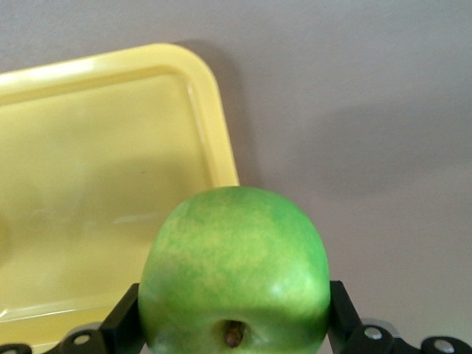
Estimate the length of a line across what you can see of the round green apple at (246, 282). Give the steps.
Actual size ≈ 7.2 cm
Edges: (140, 282), (329, 282)
Apparent size = 329 - 140 = 189 px
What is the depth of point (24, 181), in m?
0.29
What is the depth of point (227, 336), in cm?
12.8
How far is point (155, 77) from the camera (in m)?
0.26
